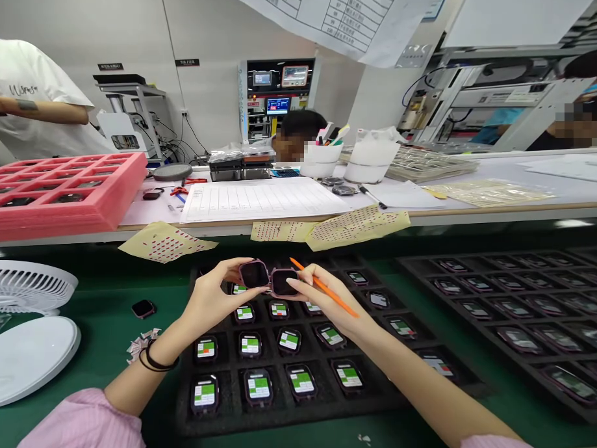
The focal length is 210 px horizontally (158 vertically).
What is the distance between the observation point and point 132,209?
0.335 metres

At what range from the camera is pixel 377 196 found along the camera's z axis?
48.8 centimetres

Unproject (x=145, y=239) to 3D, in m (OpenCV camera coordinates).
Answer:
(-0.279, 0.037, 0.322)

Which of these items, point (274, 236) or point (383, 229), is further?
point (383, 229)

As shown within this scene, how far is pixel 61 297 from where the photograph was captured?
10.26 inches

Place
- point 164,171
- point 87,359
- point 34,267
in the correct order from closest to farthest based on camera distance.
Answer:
1. point 34,267
2. point 87,359
3. point 164,171

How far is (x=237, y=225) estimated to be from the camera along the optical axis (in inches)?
13.92

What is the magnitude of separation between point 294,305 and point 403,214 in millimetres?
304

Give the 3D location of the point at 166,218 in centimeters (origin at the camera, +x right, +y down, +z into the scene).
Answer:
(-23.4, -1.5, 32.8)

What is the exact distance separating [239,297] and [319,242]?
0.240 m

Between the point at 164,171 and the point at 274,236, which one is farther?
the point at 164,171

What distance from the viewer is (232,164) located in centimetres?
50.6

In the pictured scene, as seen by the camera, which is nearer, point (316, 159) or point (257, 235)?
point (257, 235)

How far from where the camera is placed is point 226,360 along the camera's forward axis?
0.988 ft

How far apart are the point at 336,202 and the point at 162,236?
34.1cm

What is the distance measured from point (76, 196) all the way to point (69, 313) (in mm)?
346

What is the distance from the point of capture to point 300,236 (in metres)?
0.417

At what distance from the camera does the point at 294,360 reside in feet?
1.085

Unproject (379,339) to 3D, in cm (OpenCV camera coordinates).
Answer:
(8.5, 17.0, 26.0)

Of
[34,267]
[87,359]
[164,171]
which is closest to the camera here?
[34,267]

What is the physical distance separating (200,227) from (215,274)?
0.447ft

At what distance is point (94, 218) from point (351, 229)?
43.9 cm

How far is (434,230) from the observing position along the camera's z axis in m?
1.582
